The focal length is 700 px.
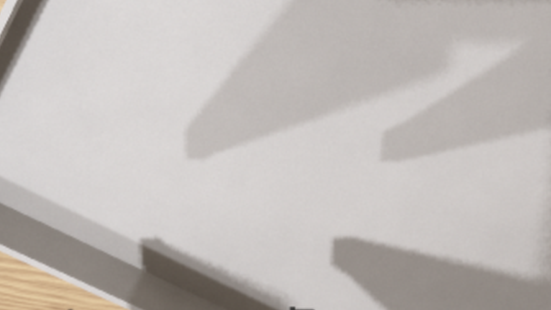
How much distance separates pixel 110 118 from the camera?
207 mm

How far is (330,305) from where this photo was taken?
25.0 centimetres

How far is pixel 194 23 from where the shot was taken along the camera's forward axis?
7.67 inches

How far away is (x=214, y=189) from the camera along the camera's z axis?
0.22 m

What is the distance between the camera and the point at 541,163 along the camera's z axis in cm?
22.9

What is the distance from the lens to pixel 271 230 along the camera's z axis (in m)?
0.23

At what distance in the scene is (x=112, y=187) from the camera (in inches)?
8.60

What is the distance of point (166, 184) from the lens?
22.0 centimetres
